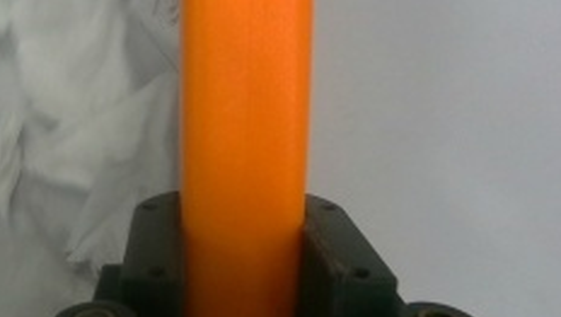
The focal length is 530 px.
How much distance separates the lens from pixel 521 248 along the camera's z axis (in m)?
0.19

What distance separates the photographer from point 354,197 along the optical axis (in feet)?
0.59

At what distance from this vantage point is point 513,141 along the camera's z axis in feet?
0.64

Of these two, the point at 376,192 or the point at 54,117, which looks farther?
the point at 376,192

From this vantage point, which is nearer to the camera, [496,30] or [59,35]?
[59,35]

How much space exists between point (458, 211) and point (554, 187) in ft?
0.12

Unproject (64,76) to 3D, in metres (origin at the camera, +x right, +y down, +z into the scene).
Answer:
(-0.069, -0.027, 0.161)

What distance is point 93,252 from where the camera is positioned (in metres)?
0.16

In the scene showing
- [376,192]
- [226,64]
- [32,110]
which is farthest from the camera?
[376,192]

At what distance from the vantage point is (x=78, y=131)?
0.16m

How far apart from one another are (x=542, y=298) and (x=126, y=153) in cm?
14.9

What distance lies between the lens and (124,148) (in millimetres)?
169

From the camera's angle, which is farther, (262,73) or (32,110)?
(32,110)

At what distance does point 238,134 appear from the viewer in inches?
3.44

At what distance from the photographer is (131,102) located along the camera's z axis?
17.0cm

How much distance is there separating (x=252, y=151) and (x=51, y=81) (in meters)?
0.10

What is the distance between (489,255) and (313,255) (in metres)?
0.12

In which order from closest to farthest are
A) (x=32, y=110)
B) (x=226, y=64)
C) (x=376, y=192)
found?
1. (x=226, y=64)
2. (x=32, y=110)
3. (x=376, y=192)

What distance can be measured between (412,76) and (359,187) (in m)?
0.04

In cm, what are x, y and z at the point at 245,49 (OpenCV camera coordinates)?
(-0.6, -1.7, 8.6)

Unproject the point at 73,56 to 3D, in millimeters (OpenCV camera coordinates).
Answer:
(-66, -33, 163)

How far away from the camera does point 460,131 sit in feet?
0.63
